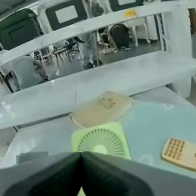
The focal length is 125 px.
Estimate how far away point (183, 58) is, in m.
0.854
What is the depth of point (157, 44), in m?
2.959
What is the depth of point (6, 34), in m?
0.715
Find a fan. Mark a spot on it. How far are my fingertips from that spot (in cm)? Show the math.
Where the fingertips would meet: pixel (73, 148), depth ≈ 10.7 cm
Fan: pixel (102, 140), depth ≈ 29.0 cm
Forward = object depth - fingertip depth = 29.0 - 10.7 = 18.3 cm
Right of the fingertips ≈ 5.7 cm
Down from the fingertips ≈ 7.2 cm
Total distance = √(forward² + right² + down²) = √(18.3² + 5.7² + 7.2²) = 20.5 cm
